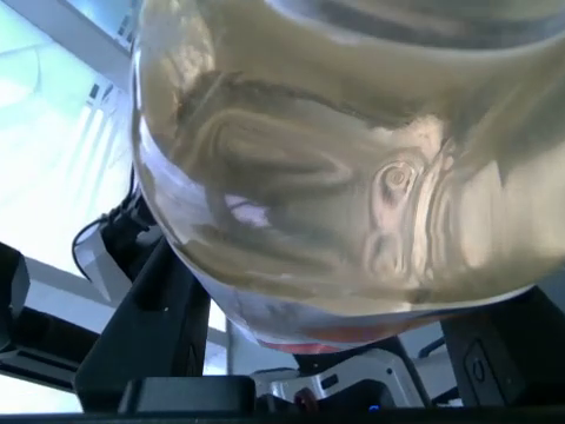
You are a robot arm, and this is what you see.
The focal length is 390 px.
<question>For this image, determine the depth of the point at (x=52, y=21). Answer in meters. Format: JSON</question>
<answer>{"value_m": 2.43}</answer>
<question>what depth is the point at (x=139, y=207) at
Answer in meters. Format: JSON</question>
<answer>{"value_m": 0.58}</answer>
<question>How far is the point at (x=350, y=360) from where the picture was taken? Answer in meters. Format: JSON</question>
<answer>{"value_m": 0.51}</answer>
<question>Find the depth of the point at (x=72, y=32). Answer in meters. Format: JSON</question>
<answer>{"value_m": 2.50}</answer>
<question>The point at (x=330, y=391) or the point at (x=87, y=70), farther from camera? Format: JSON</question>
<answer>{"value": "point at (x=87, y=70)"}</answer>
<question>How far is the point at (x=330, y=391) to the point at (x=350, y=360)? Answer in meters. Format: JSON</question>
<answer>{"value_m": 0.05}</answer>
